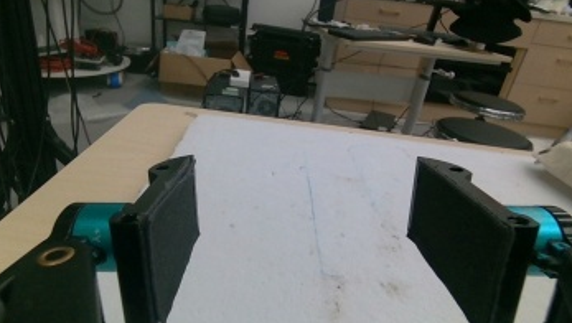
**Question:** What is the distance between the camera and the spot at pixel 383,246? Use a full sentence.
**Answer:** The camera depth at the spot at pixel 383,246 is 0.258 m.

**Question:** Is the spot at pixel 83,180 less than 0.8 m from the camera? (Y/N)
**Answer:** Y

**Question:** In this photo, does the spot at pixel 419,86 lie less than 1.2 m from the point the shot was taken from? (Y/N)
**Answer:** N

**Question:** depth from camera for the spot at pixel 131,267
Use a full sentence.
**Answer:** From the viewpoint of this photo, the spot at pixel 131,267 is 0.071 m away.

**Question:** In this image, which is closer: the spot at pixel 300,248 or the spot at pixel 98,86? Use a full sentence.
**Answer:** Weighing the spot at pixel 300,248 against the spot at pixel 98,86 for camera distance, the nearer is the spot at pixel 300,248.

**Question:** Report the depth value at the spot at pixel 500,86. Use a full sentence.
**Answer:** Measured from the camera, the spot at pixel 500,86 is 2.698 m away.

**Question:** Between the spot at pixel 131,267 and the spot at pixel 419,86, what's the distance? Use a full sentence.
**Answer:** The spot at pixel 131,267 and the spot at pixel 419,86 sit about 2.111 m from each other.

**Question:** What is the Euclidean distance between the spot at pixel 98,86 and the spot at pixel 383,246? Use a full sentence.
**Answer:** The real-world distance between the spot at pixel 98,86 and the spot at pixel 383,246 is approximately 2.684 m.

